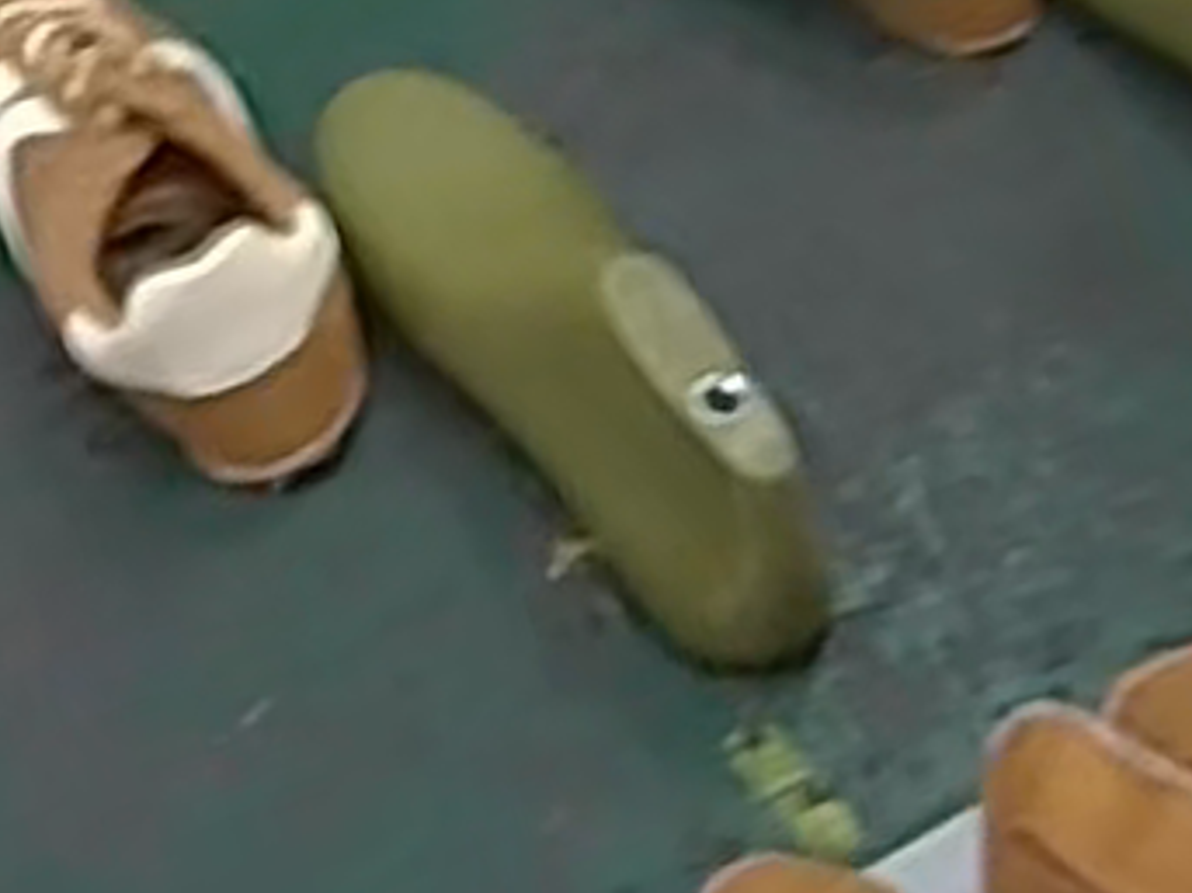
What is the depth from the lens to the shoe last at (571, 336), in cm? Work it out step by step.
Edge pixels: (350, 83), (824, 639)
Physical size across the view ~ 22.0 cm
Size in pixels = sqrt((824 - 350)**2 + (639 - 83)**2) = 731 px
Focal length ~ 2540 px
Depth = focal length * physical size / size in pixels = 2540 * 22.0 / 731 = 76.4 cm
